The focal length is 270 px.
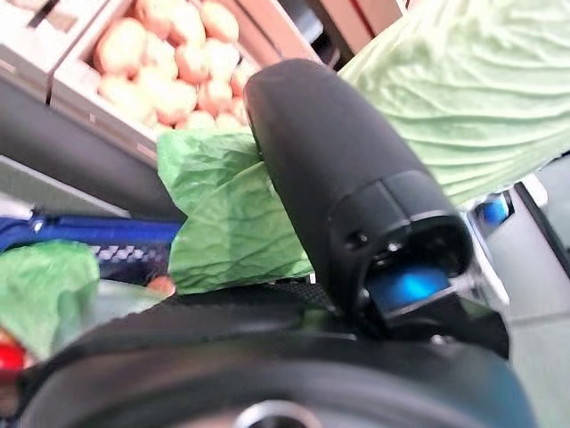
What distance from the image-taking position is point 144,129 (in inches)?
11.95

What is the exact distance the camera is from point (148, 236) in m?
0.446

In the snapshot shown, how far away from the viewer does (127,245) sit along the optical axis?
1.433ft

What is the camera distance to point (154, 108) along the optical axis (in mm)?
331

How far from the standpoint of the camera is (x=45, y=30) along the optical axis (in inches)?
9.92

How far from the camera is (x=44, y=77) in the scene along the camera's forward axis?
0.838 feet
